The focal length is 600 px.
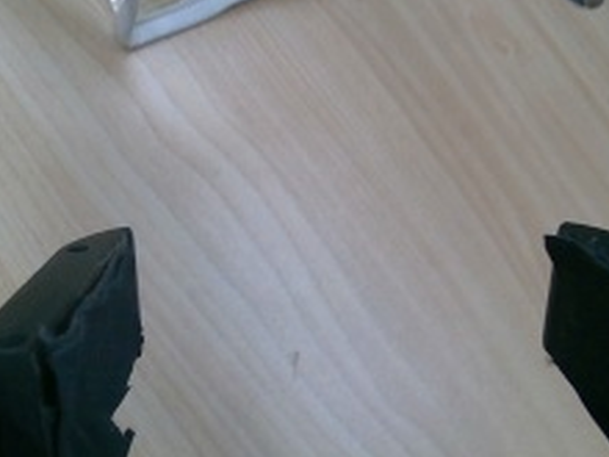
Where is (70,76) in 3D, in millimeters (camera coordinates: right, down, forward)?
(-86, -56, 218)

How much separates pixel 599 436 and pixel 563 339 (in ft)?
0.691

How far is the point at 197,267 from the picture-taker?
8.52 inches

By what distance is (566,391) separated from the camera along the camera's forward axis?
10.58 inches

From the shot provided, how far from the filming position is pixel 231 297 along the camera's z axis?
21.8 centimetres

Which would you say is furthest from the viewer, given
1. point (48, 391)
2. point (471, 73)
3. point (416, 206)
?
point (471, 73)

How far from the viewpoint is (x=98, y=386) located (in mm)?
78

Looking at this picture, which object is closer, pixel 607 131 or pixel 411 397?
pixel 411 397

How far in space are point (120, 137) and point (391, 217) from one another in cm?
11.5

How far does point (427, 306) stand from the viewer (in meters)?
0.252

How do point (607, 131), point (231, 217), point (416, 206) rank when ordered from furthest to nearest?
1. point (607, 131)
2. point (416, 206)
3. point (231, 217)

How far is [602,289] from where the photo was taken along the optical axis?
0.083 m

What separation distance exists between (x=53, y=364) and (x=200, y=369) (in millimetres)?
145

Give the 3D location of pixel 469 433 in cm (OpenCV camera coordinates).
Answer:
(6.6, 8.2, 24.3)

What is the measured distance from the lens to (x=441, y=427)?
23.8 centimetres

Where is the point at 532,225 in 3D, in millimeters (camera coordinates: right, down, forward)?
(109, -1, 290)

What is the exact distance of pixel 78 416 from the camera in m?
0.073

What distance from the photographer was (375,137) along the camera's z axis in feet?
0.876

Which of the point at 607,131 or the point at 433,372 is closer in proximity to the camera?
the point at 433,372

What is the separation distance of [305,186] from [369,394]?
0.085 meters

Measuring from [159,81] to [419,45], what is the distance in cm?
13.3

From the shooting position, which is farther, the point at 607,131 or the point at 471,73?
the point at 607,131

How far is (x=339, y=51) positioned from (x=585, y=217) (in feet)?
0.496
